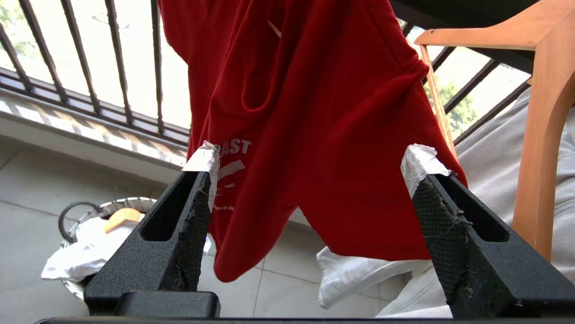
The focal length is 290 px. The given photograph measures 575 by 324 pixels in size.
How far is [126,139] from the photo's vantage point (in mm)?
1146

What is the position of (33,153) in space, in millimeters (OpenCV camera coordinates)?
(-1139, -40, 1274)

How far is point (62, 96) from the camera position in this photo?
112.2 cm

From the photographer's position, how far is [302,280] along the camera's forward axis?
122.2 cm

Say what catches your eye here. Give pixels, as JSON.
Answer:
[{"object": "garment", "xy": [315, 113]}]

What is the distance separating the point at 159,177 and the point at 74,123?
37.4cm

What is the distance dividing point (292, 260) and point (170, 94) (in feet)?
2.741

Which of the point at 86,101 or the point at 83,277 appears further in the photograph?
the point at 86,101

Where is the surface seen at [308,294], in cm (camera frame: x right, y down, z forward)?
(7.4, 53.9, 119.1)

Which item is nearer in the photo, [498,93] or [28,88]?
[498,93]

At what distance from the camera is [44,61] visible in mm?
1017

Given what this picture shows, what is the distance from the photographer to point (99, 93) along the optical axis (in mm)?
1131

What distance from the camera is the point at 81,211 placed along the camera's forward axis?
1122 millimetres

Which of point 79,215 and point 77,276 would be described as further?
point 79,215

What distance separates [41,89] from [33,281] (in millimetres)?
719

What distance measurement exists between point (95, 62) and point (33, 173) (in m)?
0.610

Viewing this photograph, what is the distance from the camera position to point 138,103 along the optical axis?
1.136 m

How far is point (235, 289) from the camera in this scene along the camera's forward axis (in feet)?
3.784
